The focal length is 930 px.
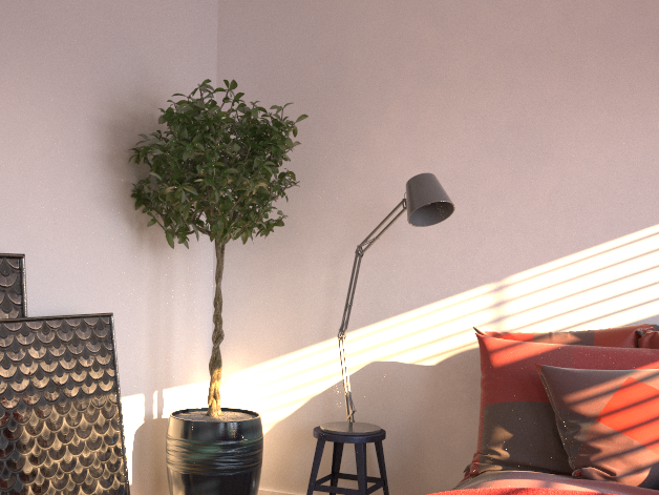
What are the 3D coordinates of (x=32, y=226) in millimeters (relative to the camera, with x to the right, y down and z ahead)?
(-1144, -79, 3597)

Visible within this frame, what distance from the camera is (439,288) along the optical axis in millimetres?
4337

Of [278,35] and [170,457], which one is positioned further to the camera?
[278,35]

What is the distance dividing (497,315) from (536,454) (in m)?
0.98

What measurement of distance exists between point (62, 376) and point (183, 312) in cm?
115

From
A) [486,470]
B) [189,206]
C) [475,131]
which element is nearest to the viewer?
[486,470]

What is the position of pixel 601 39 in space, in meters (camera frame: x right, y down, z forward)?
(1.16, -0.88, 4.08)

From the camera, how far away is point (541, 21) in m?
4.19

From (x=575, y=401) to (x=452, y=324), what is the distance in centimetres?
109

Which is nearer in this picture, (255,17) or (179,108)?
(179,108)

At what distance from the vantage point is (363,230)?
4500 millimetres

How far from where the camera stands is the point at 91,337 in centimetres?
365

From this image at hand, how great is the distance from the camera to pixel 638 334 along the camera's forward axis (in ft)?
12.5

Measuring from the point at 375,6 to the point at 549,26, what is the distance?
0.83 m

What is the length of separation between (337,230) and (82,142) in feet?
4.27

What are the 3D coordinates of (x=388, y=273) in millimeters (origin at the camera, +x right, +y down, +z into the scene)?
(282, 127, 4438)

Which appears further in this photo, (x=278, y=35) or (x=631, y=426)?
(x=278, y=35)

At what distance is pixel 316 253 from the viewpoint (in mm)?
4597

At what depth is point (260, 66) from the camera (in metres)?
4.75

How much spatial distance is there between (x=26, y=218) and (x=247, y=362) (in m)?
1.54

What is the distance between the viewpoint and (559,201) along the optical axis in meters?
4.13

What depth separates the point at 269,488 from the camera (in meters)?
4.67

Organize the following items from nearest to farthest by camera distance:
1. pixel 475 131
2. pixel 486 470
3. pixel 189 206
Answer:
pixel 486 470, pixel 189 206, pixel 475 131
